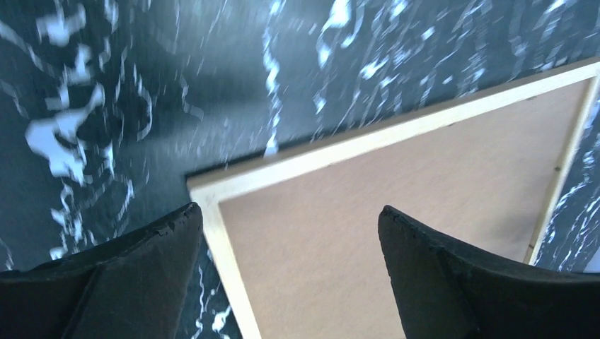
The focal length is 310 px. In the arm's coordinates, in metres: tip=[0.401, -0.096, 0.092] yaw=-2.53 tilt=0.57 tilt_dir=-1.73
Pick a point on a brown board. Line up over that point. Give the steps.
Brown board: at (463, 176)
Spot straight below the gripper: (244, 149)
Gap right in the picture: about 0.227 m
Gap up in the picture: about -0.065 m
Picture right, in the arm's axes = (cos(yaw), sin(yaw)) = (cos(-2.53), sin(-2.53)) = (-0.819, -0.574)
Picture up, in the arm's axes = (-sin(yaw), cos(yaw)) = (0.574, -0.819)
Move = gap right * picture right + gap up * picture up = 0.227 * (-0.819, -0.574) + (-0.065) * (0.574, -0.819) = (-0.223, -0.077) m
Goal = tip + move = (0.401, -0.096) + (-0.223, -0.077) = (0.178, -0.173) m
Length of the move = sqrt((-0.223)^2 + (-0.077)^2) = 0.236 m
Lined up before the move (within 0.02 m)? 0.236 >= 0.02, so no
